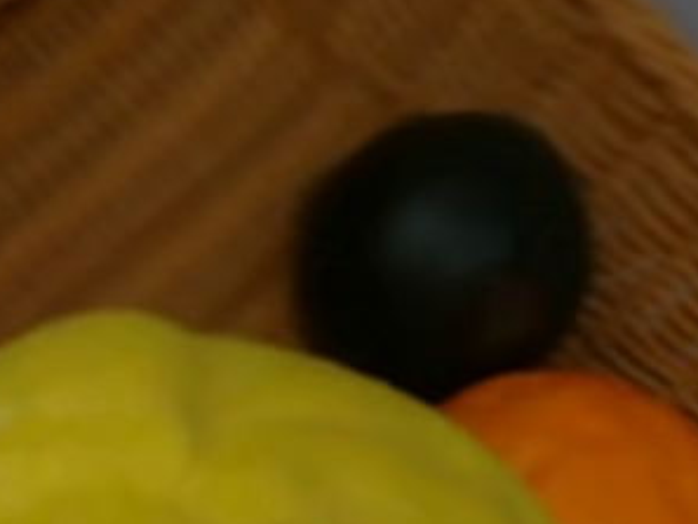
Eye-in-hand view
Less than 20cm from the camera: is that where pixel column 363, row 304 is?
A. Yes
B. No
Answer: B.
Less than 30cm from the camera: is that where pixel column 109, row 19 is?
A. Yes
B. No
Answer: B.
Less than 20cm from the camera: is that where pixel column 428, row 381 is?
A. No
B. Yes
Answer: A.
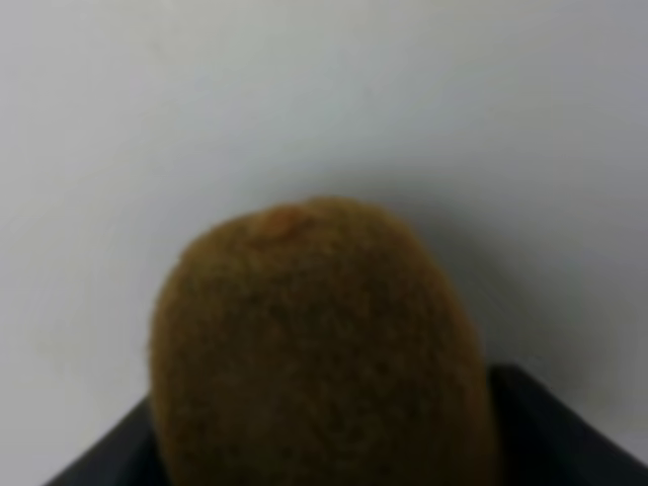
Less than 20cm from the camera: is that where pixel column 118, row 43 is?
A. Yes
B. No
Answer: A.
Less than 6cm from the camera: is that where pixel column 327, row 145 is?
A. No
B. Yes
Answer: A.
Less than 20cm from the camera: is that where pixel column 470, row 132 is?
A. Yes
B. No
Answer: A.
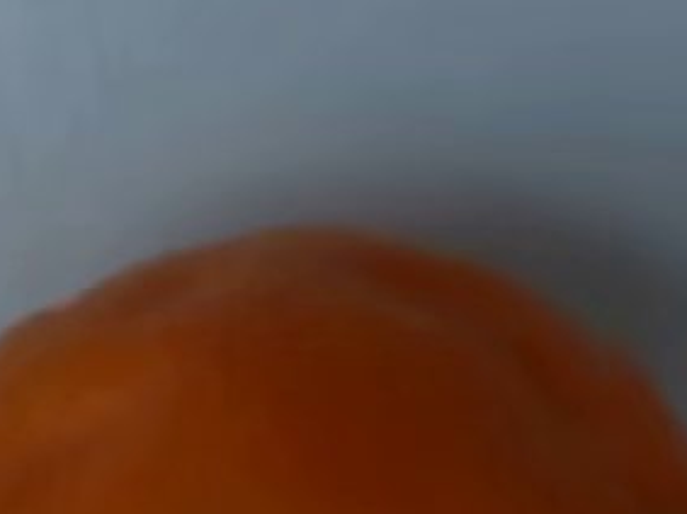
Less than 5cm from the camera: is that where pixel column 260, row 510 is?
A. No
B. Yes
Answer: A.
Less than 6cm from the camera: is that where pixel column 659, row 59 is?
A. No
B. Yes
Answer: A.
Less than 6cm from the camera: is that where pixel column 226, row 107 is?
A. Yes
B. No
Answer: B.
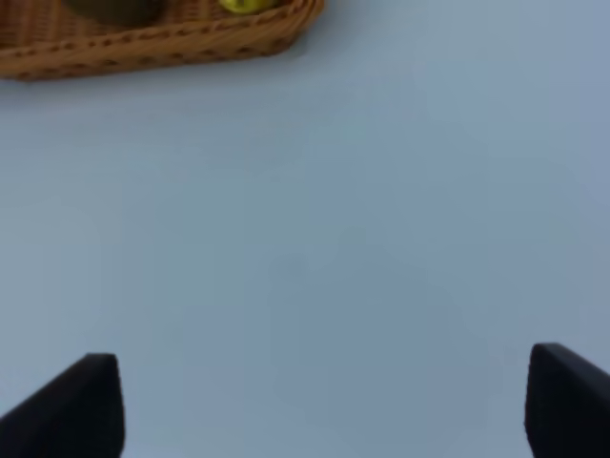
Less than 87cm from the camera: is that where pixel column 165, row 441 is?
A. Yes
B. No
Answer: A.
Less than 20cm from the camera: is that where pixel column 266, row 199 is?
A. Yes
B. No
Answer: B.
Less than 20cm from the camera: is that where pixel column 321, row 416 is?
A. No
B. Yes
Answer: A.
